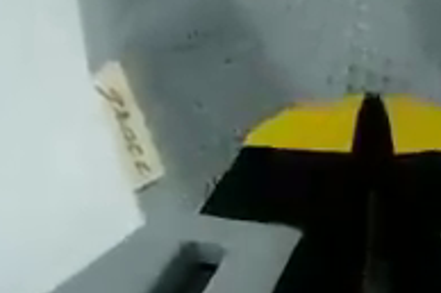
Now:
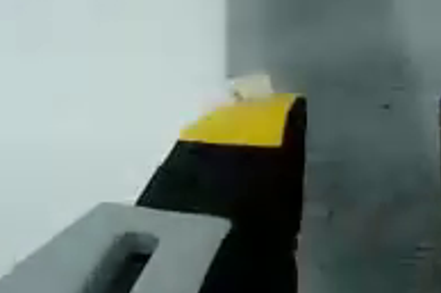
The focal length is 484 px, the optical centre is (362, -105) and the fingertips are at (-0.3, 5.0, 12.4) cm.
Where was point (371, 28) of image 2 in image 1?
out of view
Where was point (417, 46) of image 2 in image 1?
out of view
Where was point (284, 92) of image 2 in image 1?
[136, 74]
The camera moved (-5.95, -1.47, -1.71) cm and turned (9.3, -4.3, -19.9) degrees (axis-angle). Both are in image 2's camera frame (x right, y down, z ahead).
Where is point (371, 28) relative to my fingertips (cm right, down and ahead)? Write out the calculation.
In image 1: out of view, so can't triangulate
Depth ~ 17.7 cm
Right of the camera = (x - centre x) * depth / focal length = (371 - 362) * 17.7 / 484 = 0.3 cm
Down from the camera = (y - centre y) * depth / focal length = (28 - (-105)) * 17.7 / 484 = 4.9 cm
Offset = (right, down, depth) - fingertips = (0.3, 4.9, 17.7) - (-0.3, 5.0, 12.4) = (0.6, -0.1, 5.3) cm
Between the fingers? no
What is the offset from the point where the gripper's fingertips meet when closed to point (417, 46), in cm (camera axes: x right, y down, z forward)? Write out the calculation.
In image 1: out of view, so can't triangulate
Depth ~ 17.1 cm
Right of the camera ~ 2.0 cm
Down from the camera ~ 5.5 cm
Offset = (right, down, depth) - fingertips = (2.0, 5.5, 17.1) - (-0.3, 5.0, 12.4) = (2.3, 0.5, 4.7) cm
Between the fingers? no
